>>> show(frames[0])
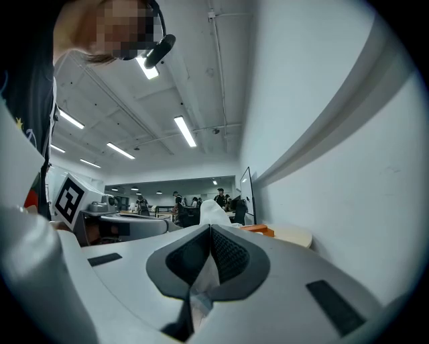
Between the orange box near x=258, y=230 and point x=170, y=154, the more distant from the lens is point x=170, y=154.
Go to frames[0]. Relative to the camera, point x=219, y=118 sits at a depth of 2.6 meters.
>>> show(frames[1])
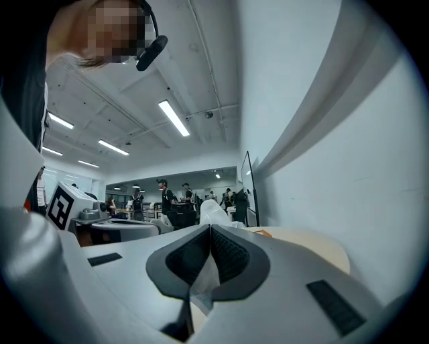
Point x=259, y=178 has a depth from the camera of 1.9 meters.
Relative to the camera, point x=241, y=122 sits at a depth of 2.2 meters.
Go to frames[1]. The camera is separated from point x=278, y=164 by 1.1 meters.
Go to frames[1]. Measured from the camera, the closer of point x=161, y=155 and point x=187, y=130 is point x=187, y=130.
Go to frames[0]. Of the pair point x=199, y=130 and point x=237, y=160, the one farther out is point x=237, y=160.
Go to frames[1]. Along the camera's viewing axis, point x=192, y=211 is 1.6 meters out.
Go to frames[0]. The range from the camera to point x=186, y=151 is 4.2 meters.
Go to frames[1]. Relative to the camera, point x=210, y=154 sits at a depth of 3.6 meters.
